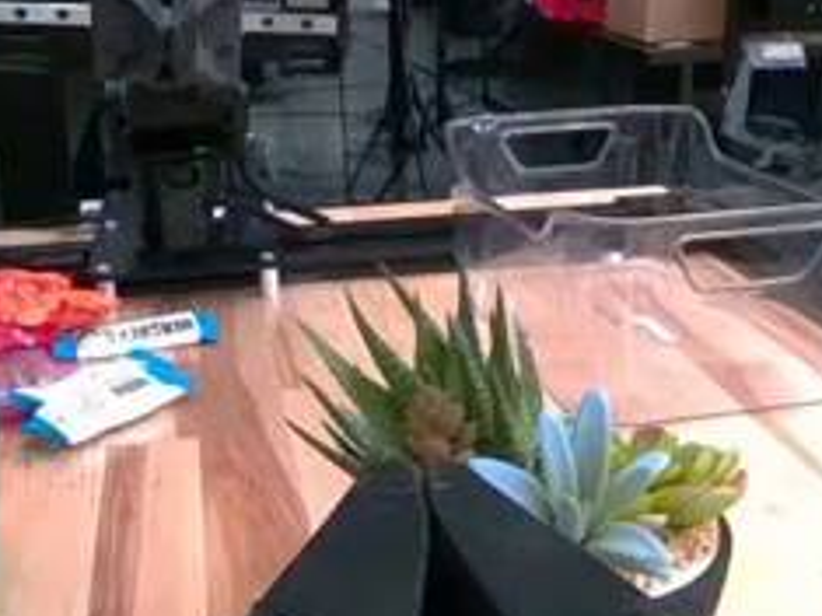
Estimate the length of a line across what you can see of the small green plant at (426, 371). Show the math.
Real size ≈ 6.6 cm
Endpoints: (335, 376), (538, 367)
Size in pixels = √((538 - 335)² + (376 - 367)²) = 203 px
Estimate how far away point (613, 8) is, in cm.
266.8
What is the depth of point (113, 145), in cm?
74.2
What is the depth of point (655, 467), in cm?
31.6
